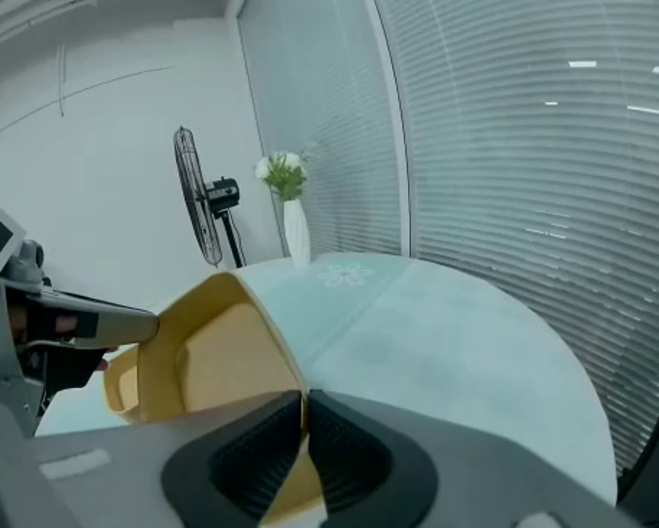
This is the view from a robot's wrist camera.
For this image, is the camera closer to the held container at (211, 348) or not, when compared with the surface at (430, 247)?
yes
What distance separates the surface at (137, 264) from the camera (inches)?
49.8 inches
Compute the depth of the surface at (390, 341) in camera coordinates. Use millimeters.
341 millimeters
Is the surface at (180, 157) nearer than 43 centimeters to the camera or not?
no
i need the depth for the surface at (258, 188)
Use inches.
59.2 inches
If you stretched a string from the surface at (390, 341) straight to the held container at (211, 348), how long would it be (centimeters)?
27.5 centimeters
